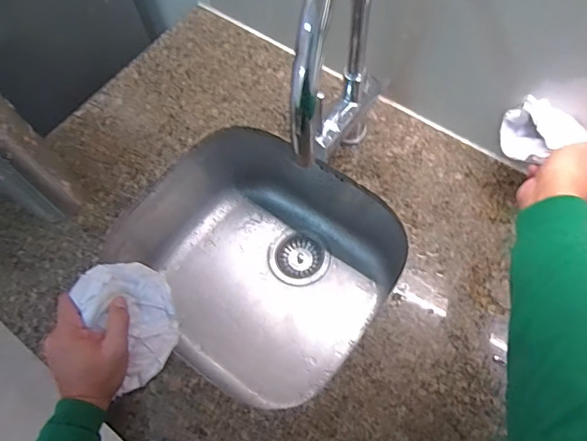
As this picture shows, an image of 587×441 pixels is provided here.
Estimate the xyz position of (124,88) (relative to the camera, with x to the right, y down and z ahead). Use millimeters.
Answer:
(-280, -218, 754)

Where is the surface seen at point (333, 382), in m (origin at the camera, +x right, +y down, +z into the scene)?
(0.047, 0.194, 0.547)

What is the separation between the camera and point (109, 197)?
674 millimetres

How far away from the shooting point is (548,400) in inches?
13.24

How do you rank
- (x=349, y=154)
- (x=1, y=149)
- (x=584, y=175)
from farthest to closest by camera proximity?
(x=349, y=154)
(x=1, y=149)
(x=584, y=175)

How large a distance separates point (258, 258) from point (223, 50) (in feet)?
1.228

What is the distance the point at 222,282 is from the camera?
0.837 m

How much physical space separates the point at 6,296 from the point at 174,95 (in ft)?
1.268

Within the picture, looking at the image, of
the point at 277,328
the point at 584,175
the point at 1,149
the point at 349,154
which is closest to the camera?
the point at 584,175

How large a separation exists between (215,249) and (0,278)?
1.132 ft

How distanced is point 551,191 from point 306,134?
0.876 ft

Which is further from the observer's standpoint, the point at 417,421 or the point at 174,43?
the point at 174,43

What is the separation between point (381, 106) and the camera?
0.718 meters

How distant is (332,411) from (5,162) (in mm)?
481

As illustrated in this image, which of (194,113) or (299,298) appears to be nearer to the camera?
(194,113)

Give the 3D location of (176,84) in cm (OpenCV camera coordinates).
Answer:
(-19.5, -22.6, 75.9)

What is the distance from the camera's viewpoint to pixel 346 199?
2.788 ft

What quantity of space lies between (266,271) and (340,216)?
172 mm

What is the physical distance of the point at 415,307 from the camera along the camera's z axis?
580 mm

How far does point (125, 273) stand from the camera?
0.549 metres

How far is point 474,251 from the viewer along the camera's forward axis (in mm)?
608

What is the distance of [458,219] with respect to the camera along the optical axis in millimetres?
627

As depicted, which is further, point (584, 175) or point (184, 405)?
point (184, 405)
